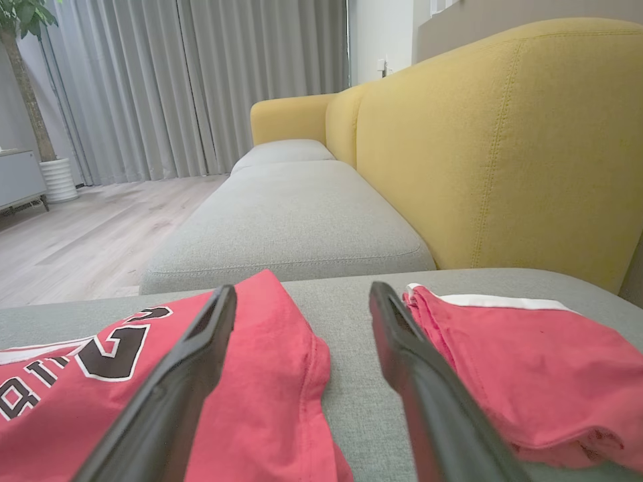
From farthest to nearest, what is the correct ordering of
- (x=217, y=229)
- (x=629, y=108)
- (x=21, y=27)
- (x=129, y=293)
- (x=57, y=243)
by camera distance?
(x=21, y=27), (x=57, y=243), (x=129, y=293), (x=217, y=229), (x=629, y=108)

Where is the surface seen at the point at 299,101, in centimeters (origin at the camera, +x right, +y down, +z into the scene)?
(-17.7, -109.6, 268.0)

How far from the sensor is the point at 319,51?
3.32 metres

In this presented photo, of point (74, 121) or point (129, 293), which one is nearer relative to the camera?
point (129, 293)

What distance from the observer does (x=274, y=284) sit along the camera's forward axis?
0.32 meters

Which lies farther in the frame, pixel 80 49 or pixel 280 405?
pixel 80 49

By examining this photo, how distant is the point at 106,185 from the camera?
3.50 meters

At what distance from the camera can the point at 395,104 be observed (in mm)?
941

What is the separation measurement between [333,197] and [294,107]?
2.04m

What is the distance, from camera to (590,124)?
48.3 centimetres

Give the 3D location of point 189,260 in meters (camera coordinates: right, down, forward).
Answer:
(-0.240, 0.036, 0.582)

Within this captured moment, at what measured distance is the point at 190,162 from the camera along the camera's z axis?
3.52 metres

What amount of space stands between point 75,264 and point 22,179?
4.753ft

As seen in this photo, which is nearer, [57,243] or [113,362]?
[113,362]

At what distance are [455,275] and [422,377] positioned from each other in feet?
1.31

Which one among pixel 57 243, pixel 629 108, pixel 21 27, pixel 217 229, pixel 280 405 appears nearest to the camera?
pixel 280 405

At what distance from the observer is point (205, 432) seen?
0.18m

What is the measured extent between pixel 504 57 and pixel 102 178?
4014 millimetres

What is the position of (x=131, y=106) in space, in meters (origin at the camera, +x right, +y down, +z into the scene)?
(-1.927, -1.372, 3.302)

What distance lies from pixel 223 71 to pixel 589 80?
3.43 m

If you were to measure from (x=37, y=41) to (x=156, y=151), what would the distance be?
142.8 centimetres

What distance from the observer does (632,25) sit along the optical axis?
48.2 centimetres

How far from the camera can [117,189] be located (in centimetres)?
322.4
